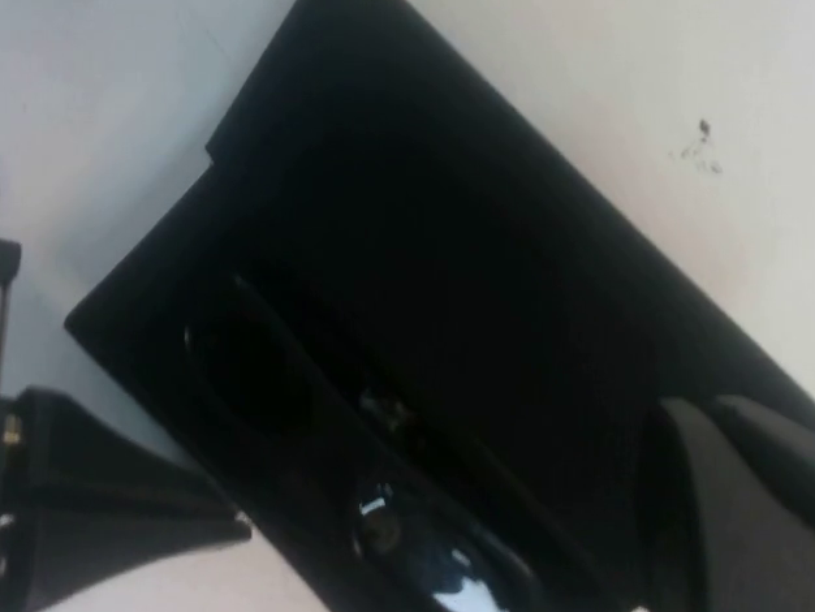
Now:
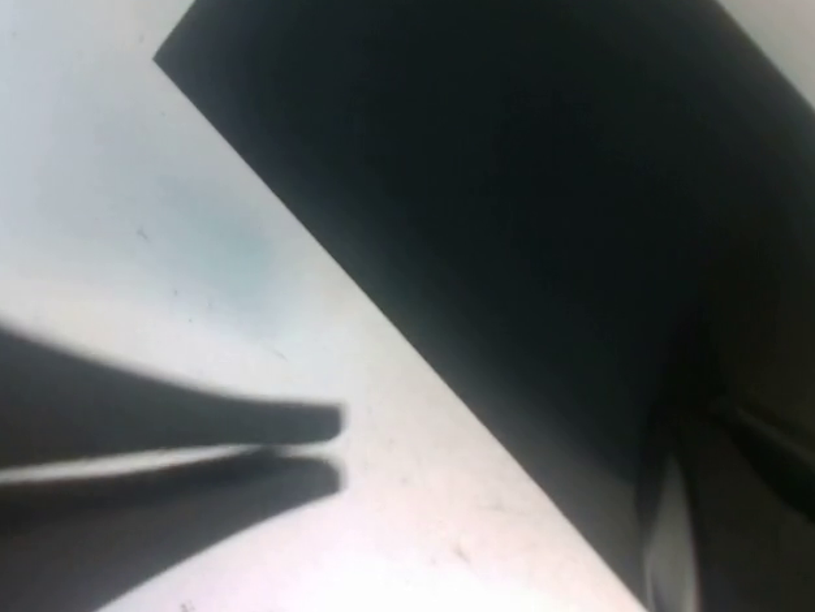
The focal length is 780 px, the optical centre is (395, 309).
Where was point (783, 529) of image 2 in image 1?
on the gripper
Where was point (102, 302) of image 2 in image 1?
out of view
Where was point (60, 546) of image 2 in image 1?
out of view
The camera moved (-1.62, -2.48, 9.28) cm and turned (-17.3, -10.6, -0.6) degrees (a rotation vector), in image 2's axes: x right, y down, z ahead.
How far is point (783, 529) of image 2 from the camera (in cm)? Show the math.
Same point in image 1: it moves with the camera, so can't triangulate
Depth by eye ≈ 8.4 cm
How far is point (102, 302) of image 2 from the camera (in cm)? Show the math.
Same point in image 1: out of view, so can't triangulate
Depth by eye ≈ 19.9 cm
